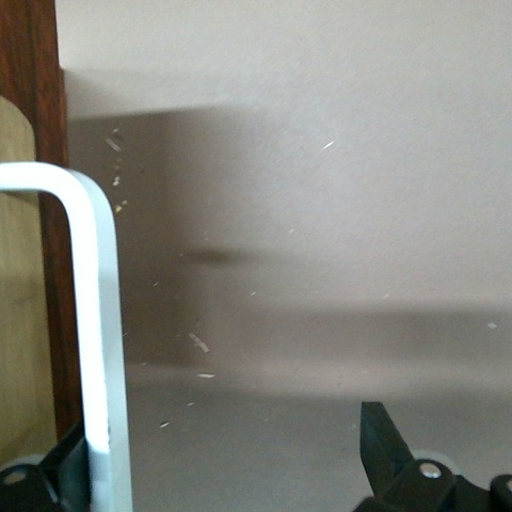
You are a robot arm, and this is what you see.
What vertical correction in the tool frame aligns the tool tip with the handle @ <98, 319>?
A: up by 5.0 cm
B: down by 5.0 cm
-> A
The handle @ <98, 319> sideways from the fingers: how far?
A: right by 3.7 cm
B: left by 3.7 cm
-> B
